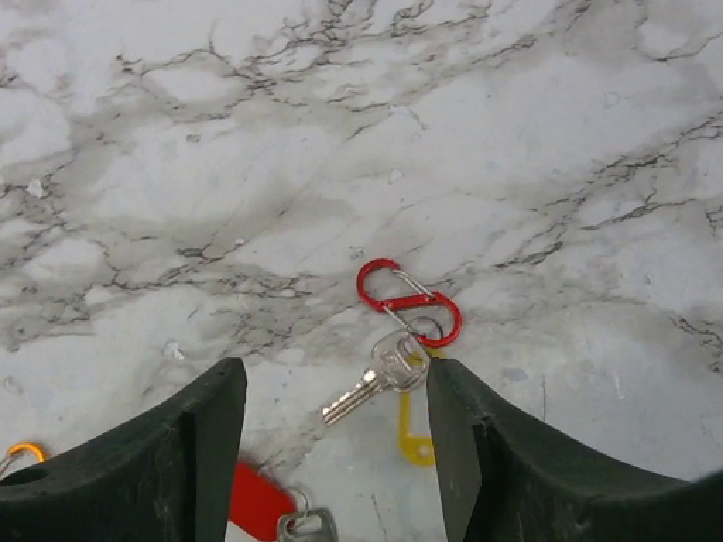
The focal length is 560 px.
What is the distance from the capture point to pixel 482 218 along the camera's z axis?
0.250 metres

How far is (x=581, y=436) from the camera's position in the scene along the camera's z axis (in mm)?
221

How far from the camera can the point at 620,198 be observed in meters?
0.242

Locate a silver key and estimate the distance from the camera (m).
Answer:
(380, 371), 0.239 m

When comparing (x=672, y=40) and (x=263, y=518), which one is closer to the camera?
(x=263, y=518)

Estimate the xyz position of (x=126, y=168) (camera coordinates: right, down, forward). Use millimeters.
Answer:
(-121, -52, 288)

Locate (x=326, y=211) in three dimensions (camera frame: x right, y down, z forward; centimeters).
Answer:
(-1.6, -2.8, 26.3)

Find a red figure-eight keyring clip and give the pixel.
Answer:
[411,302]

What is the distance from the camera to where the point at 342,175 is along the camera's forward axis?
0.267m

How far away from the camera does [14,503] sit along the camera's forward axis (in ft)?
0.157

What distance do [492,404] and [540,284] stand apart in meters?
0.144

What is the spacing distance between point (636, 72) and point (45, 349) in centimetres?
30.9

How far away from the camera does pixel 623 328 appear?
0.750ft

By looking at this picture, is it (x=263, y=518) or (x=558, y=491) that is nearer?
(x=558, y=491)

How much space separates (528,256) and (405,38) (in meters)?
0.125

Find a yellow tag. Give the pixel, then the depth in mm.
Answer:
(414, 432), 231 mm

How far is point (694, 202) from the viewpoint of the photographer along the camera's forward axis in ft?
0.777

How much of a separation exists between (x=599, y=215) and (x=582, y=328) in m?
0.050

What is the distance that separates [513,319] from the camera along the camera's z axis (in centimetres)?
23.7
